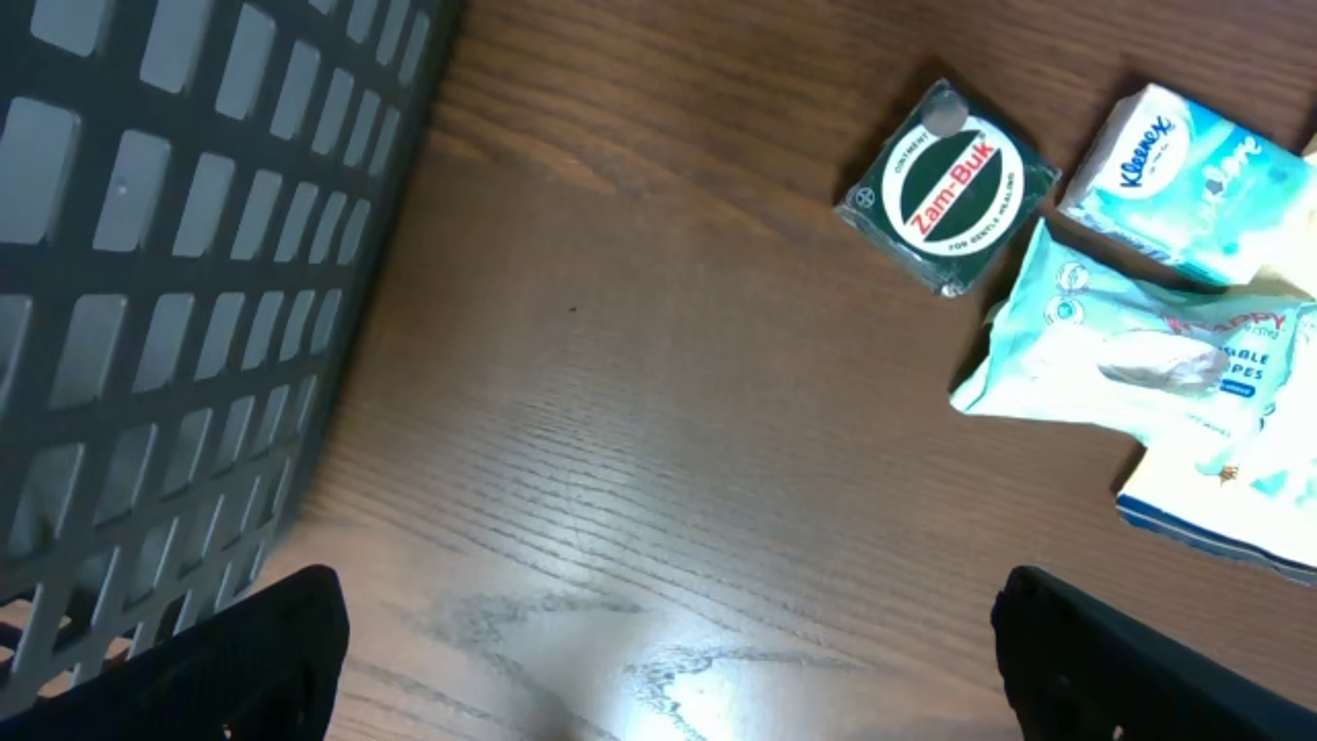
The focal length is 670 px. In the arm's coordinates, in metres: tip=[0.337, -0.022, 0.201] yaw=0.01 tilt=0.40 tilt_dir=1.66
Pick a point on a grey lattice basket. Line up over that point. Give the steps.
Grey lattice basket: pixel (212, 120)
Going straight down, the gripper lands at: (677, 418)
Gap right in the image ≈ -0.107 m
Gap up in the image ≈ 0.088 m
Image right, in the arm's axes = (cos(yaw), sin(yaw)) = (cos(0.01), sin(0.01)) = (1.000, 0.010)
Image up, in the arm's axes = (-sin(yaw), cos(yaw)) = (-0.010, 1.000)
Move = gap right × image right + gap up × image up = -0.107 × (1.000, 0.010) + 0.088 × (-0.010, 1.000) = (-0.108, 0.087) m
New position = tip + move = (0.337, -0.022) + (-0.108, 0.087) = (0.229, 0.065) m
Length of the move = √((-0.108)² + 0.087²) = 0.139 m
Lined up already (within 0.02 m)? 0.139 ≥ 0.02, so no
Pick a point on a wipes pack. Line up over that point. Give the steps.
Wipes pack: pixel (1186, 186)
Going straight down, the gripper lands at: (677, 418)
Gap right in the image ≈ 0.197 m
Gap up in the image ≈ 0.097 m
Image right, in the arm's axes = (cos(yaw), sin(yaw)) = (cos(0.01), sin(0.01)) = (1.000, 0.010)
Image up, in the arm's axes = (-sin(yaw), cos(yaw)) = (-0.010, 1.000)
Move = gap right × image right + gap up × image up = 0.197 × (1.000, 0.010) + 0.097 × (-0.010, 1.000) = (0.196, 0.099) m
New position = tip + move = (0.337, -0.022) + (0.196, 0.099) = (0.533, 0.077) m
Length of the move = √(0.196² + 0.099²) = 0.220 m
Lined up already (within 0.02 m)? 0.220 ≥ 0.02, so no
